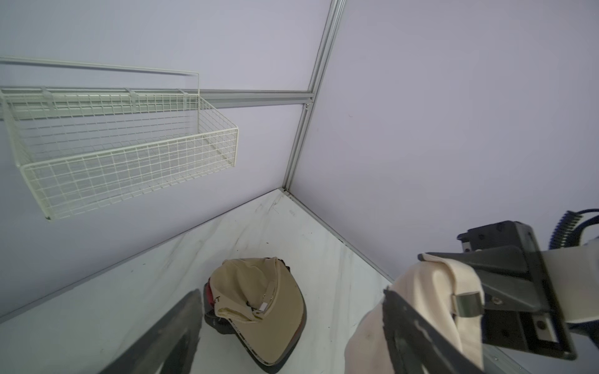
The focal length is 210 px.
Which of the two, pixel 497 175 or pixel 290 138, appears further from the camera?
pixel 290 138

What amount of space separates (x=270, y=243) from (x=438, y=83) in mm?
647

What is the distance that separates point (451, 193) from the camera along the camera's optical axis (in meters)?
0.596

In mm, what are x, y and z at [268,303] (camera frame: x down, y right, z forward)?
(256, -60, 483)

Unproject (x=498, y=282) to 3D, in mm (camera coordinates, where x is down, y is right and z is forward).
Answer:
(76, 169, 174)

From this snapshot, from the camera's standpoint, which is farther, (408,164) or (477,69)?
(408,164)

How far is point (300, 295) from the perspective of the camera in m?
0.510

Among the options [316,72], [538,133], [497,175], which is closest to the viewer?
[538,133]

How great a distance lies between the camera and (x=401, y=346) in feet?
0.276

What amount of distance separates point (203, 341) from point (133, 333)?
0.462ft

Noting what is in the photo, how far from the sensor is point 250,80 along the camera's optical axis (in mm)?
553

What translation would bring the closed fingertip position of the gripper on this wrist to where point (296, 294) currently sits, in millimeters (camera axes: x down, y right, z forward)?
(200, 5, 413)

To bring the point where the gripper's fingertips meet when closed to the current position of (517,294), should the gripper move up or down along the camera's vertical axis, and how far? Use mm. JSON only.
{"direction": "down", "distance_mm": 33}

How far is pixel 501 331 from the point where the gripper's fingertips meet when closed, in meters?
0.223

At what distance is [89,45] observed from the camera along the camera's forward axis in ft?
1.010

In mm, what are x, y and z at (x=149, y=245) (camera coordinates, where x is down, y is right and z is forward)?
(160, -410, 592)

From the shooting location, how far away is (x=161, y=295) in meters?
0.497

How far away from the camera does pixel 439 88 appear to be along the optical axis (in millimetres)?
548

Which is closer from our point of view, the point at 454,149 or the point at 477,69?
the point at 477,69

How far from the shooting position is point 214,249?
0.628 m

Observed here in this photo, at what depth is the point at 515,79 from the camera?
1.510ft

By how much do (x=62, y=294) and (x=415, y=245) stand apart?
0.934 meters

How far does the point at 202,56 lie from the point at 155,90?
0.113 meters

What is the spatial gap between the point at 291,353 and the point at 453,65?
75.4 cm

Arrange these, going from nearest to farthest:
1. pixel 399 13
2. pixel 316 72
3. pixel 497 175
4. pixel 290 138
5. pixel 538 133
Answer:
pixel 538 133, pixel 497 175, pixel 399 13, pixel 316 72, pixel 290 138

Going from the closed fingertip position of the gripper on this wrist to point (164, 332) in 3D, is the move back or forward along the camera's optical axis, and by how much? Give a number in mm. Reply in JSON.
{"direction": "back", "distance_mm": 28}

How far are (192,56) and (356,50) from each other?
18.98 inches
